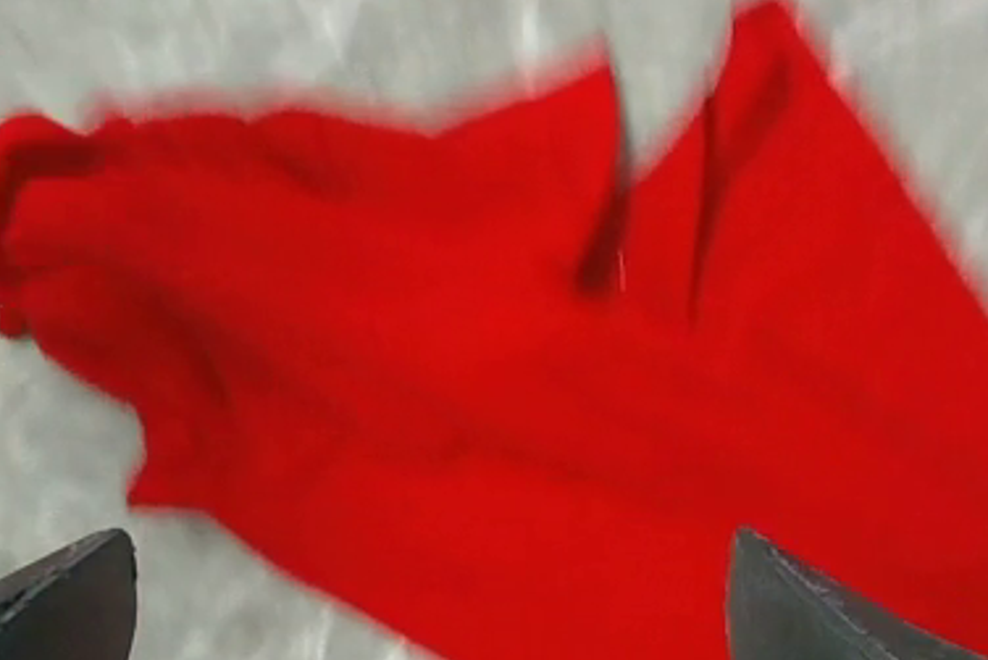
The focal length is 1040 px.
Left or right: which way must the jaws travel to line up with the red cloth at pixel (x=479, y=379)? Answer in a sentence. To line up with the red cloth, the gripper must shift right.
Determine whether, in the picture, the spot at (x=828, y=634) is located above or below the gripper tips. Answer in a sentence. The spot at (x=828, y=634) appears below the gripper tips in the picture.
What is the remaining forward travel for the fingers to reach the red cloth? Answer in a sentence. The forward distance from the fingertips along the tool axis to the red cloth is 0.211 m.
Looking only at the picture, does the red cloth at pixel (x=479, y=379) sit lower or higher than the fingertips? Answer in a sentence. In the picture, the red cloth at pixel (x=479, y=379) appears higher than the fingertips.
